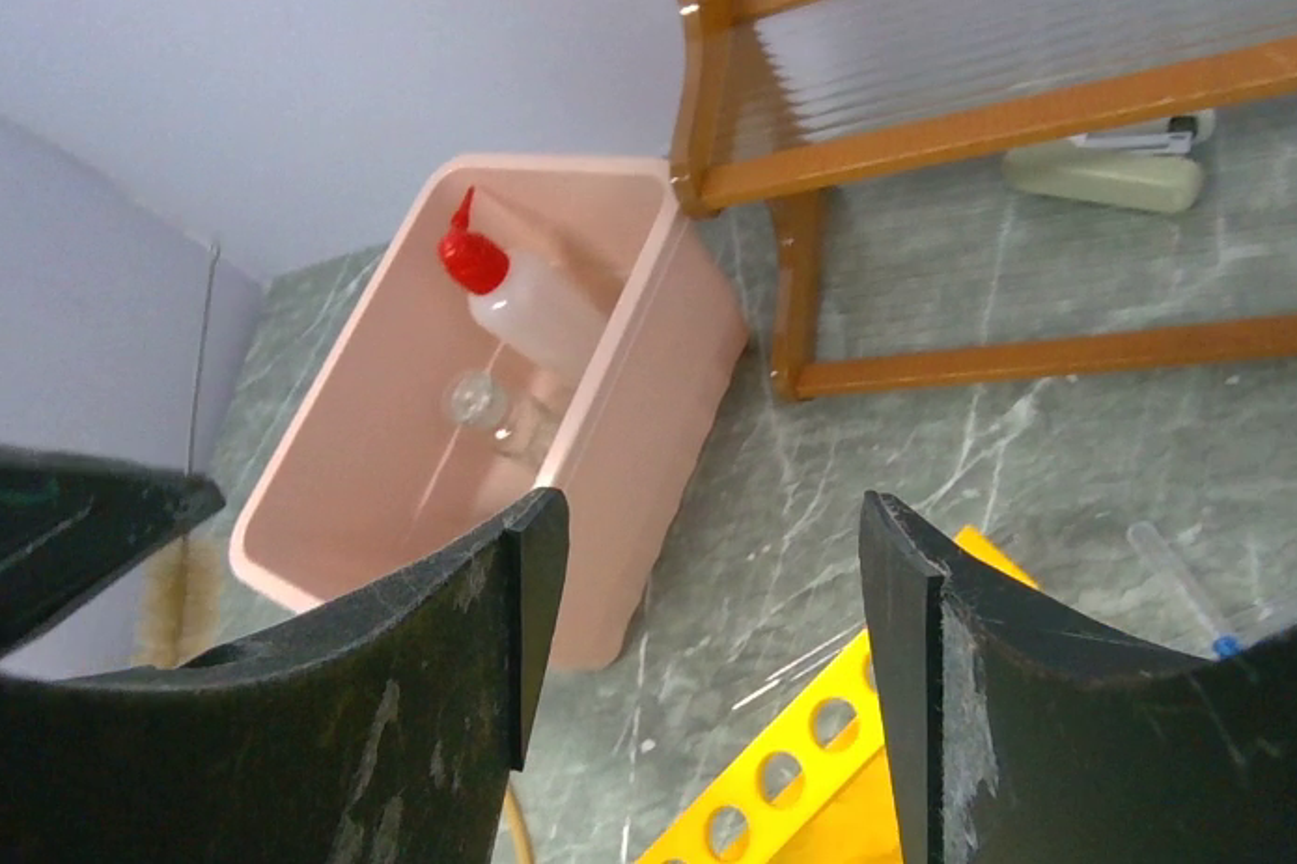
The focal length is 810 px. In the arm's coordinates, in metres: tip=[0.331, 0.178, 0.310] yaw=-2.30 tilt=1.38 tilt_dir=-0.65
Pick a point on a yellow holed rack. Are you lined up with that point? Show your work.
Yellow holed rack: pixel (846, 825)
Where the gripper would land, going straight down: (995, 719)
Error right in the image ≈ -0.070 m
Error up in the image ≈ -0.045 m
Image right, in the arm's axes = (cos(yaw), sin(yaw)) = (cos(-2.30), sin(-2.30)) = (-0.666, -0.746)
Image up, in the arm's axes = (-sin(yaw), cos(yaw)) = (0.746, -0.666)
Move = error right * image right + error up * image up = -0.070 * (-0.666, -0.746) + (-0.045) * (0.746, -0.666) = (0.013, 0.082) m
Goal = tip + move = (0.331, 0.178) + (0.013, 0.082) = (0.344, 0.260) m
Length of the move = sqrt(0.013^2 + 0.082^2) = 0.083 m
Lined up (within 0.02 m)? 0.083 >= 0.02, so no
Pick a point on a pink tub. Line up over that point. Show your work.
Pink tub: pixel (383, 480)
Where the gripper would land, going straight down: (995, 719)
Error right in the image ≈ -0.355 m
Error up in the image ≈ 0.159 m
Image right, in the arm's axes = (cos(yaw), sin(yaw)) = (cos(-2.30), sin(-2.30)) = (-0.666, -0.746)
Image up, in the arm's axes = (-sin(yaw), cos(yaw)) = (0.746, -0.666)
Move = error right * image right + error up * image up = -0.355 * (-0.666, -0.746) + 0.159 * (0.746, -0.666) = (0.355, 0.159) m
Goal = tip + move = (0.331, 0.178) + (0.355, 0.159) = (0.686, 0.337) m
Length of the move = sqrt(0.355^2 + 0.159^2) = 0.389 m
Lined up already (within 0.02 m)? 0.389 >= 0.02, so no
